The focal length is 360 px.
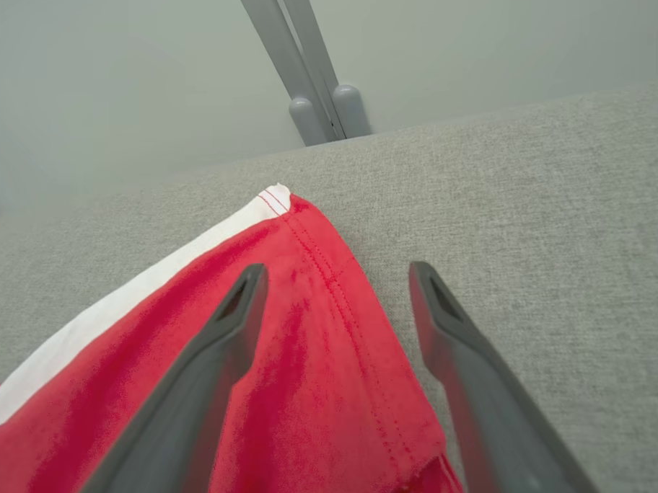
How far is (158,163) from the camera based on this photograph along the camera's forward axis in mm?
679

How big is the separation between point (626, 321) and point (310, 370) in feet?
0.41

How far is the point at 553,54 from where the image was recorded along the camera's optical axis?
43.1 cm

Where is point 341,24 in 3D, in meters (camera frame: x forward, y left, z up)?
(0.433, -0.015, 0.275)

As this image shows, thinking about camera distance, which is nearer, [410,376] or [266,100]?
[410,376]

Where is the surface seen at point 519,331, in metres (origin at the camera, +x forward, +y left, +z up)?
(0.148, -0.079, -0.035)

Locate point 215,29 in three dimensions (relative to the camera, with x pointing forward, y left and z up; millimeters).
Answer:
(453, 148, 283)

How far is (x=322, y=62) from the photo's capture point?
479mm

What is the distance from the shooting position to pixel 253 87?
0.52 metres

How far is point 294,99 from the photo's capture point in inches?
20.87

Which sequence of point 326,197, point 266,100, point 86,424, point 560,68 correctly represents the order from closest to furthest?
point 86,424
point 326,197
point 560,68
point 266,100

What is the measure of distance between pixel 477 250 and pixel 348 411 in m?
0.10

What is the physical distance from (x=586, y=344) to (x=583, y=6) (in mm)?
432

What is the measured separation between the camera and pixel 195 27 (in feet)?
1.49

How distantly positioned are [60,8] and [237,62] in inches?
9.41

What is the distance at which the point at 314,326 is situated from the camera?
157mm

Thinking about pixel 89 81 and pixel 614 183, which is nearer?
pixel 614 183

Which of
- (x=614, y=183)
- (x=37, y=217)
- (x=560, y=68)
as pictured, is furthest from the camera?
(x=560, y=68)

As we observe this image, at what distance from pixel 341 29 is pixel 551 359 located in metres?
0.44

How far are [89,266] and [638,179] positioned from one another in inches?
13.93

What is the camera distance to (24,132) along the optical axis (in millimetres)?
643

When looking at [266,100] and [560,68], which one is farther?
[266,100]

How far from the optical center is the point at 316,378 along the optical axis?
14.3cm
